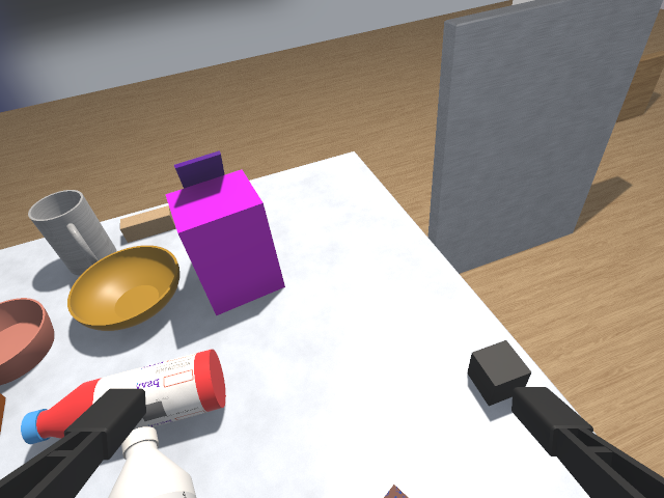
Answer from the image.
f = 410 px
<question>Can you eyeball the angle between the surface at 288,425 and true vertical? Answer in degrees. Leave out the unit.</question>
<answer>90</answer>
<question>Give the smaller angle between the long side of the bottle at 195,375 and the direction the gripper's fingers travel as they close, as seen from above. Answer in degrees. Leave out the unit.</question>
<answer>13</answer>
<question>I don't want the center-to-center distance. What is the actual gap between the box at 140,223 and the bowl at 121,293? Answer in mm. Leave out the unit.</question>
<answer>72</answer>
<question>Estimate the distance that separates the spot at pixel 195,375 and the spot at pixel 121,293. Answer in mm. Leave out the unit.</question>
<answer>238</answer>
